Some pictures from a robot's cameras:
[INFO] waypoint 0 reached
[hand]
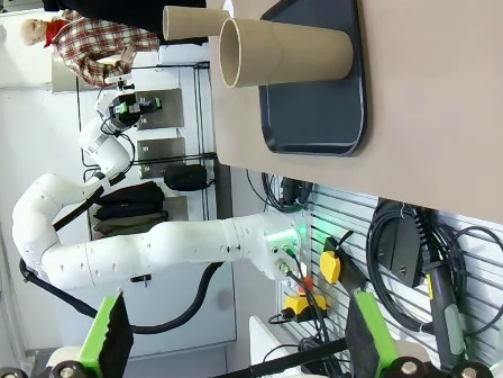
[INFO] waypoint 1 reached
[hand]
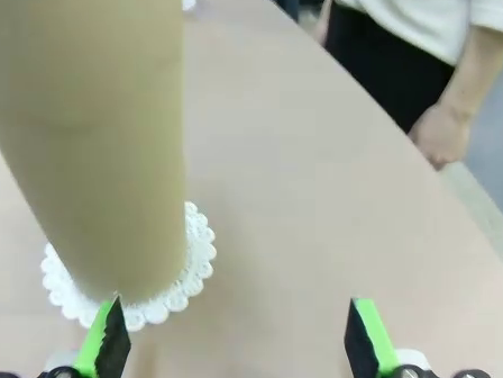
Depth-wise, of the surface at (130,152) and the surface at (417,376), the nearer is the surface at (417,376).
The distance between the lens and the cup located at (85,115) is ten centimetres.
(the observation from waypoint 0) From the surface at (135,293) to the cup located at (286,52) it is three hundred ninety-one centimetres.
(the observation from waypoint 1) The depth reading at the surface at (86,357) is ten centimetres.
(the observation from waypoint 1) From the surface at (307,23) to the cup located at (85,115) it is two hundred fifty-one centimetres.
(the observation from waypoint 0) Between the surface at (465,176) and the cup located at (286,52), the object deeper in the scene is the cup located at (286,52).
